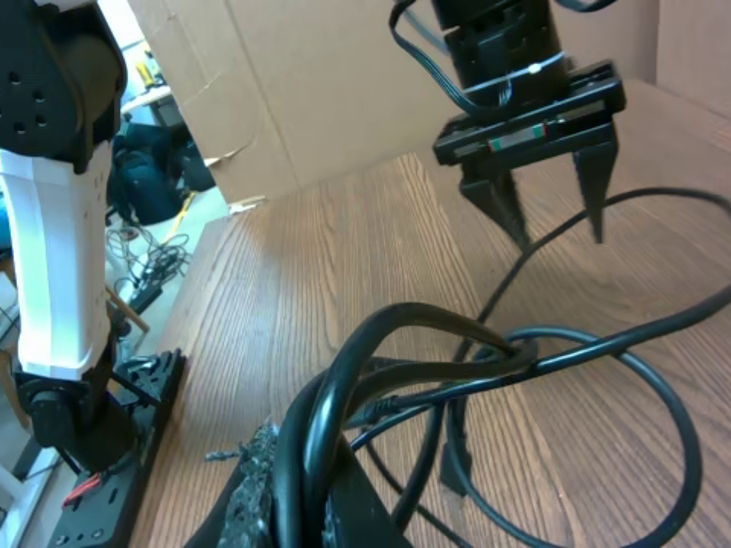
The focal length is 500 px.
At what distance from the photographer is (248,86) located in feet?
2.770

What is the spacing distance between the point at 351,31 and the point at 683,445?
726 millimetres

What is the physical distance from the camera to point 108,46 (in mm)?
298

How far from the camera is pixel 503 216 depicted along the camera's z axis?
320mm

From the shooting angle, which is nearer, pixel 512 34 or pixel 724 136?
pixel 512 34

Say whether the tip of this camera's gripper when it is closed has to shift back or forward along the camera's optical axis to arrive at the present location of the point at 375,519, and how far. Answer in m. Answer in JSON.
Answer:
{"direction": "back", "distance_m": 0.034}

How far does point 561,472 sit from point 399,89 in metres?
0.682

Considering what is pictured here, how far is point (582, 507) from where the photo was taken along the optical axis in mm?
351

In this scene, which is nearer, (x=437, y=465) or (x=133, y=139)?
(x=437, y=465)

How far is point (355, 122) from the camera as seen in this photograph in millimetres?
892

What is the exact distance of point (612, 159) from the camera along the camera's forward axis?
0.277 metres

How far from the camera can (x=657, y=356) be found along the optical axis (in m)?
0.430

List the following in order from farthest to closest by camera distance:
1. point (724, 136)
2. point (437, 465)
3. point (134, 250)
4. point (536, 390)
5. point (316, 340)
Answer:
1. point (134, 250)
2. point (724, 136)
3. point (316, 340)
4. point (536, 390)
5. point (437, 465)

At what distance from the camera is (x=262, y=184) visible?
0.942 metres

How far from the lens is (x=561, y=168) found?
2.339ft

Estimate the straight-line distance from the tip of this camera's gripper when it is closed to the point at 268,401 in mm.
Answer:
443

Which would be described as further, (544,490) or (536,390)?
(536,390)

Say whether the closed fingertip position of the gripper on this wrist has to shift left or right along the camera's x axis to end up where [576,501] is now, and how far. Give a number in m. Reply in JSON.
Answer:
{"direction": "right", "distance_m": 0.154}

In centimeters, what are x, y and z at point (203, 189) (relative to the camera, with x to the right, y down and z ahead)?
(-120.9, -62.9, 356.4)

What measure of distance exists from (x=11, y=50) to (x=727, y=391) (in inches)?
20.40

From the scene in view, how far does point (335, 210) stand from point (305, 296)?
221 mm

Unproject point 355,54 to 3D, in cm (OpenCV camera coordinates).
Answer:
(-1.8, -37.0, 82.9)

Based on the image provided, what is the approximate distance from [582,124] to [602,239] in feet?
0.262

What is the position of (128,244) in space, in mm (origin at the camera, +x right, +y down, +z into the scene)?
(-1619, -203, 3221)

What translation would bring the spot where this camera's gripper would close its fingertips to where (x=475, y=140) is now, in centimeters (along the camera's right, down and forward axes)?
(7.4, -11.2, 20.1)

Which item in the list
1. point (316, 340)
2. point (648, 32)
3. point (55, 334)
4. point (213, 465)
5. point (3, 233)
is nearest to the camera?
point (55, 334)

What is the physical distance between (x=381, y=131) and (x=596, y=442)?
2.168 ft
